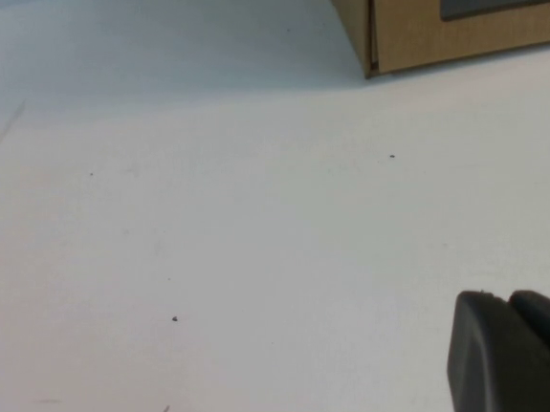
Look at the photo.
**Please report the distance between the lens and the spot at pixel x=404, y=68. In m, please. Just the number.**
0.419

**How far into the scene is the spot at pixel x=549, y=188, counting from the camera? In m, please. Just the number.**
0.323

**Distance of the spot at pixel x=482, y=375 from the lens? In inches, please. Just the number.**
3.5

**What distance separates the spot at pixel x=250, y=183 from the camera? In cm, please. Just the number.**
36.2

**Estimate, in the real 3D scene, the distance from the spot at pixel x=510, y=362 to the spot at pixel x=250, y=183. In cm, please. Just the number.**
28.2

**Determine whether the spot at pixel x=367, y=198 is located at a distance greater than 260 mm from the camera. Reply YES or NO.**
YES

